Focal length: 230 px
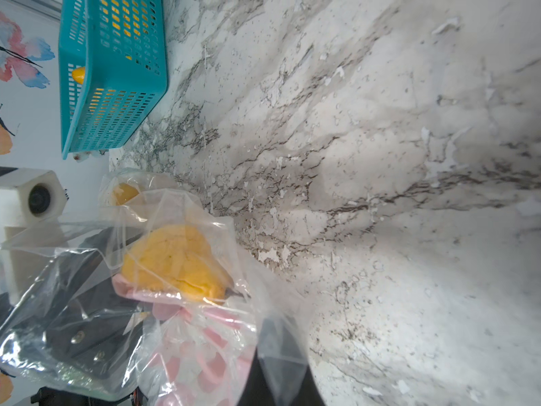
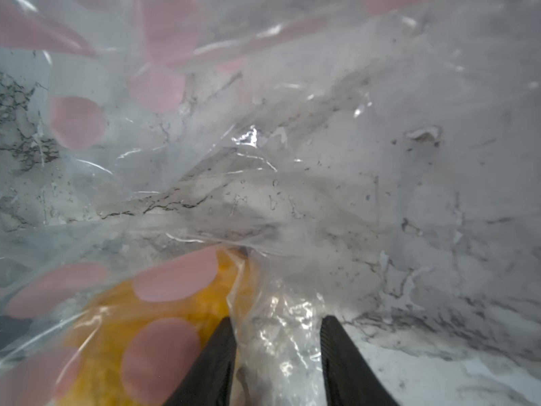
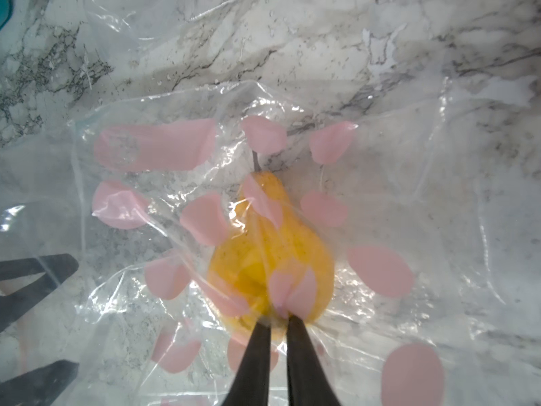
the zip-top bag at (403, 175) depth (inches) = 4.9
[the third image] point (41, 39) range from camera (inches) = 9.0
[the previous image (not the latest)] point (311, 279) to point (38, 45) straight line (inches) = 9.1
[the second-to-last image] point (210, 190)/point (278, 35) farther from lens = point (210, 190)
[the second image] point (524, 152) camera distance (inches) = 3.3
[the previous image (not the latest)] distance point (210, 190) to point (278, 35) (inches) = 3.1
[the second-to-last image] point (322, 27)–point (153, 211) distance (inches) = 5.1
